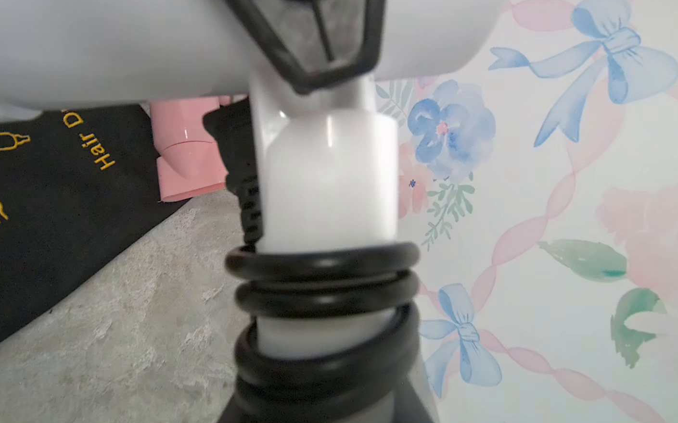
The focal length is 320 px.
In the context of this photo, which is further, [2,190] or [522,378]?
[522,378]

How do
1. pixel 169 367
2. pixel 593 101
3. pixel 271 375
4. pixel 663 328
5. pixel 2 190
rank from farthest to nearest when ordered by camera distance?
pixel 593 101
pixel 663 328
pixel 169 367
pixel 2 190
pixel 271 375

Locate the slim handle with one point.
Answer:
[327, 185]

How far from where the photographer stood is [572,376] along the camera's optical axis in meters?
0.415

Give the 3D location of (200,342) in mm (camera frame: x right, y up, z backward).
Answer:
(-132, -115, -310)

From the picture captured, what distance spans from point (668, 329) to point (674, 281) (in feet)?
0.158

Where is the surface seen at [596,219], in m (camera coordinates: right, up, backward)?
(0.309, -0.008, -0.398)

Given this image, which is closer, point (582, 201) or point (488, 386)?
point (582, 201)

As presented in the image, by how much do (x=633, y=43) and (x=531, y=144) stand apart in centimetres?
14.5

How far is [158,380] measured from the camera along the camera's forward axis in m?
0.277

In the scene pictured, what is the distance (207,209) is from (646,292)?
1.609 feet

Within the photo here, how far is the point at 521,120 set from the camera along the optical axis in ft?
1.475

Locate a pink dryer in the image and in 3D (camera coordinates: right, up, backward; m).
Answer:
(185, 145), at (-0.135, 0.055, -0.279)

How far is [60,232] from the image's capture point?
251 mm

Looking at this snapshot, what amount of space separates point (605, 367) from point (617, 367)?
0.011 metres

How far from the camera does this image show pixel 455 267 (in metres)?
0.506

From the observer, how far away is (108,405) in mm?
250

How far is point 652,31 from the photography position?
37.4cm

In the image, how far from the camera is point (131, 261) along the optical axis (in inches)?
11.21
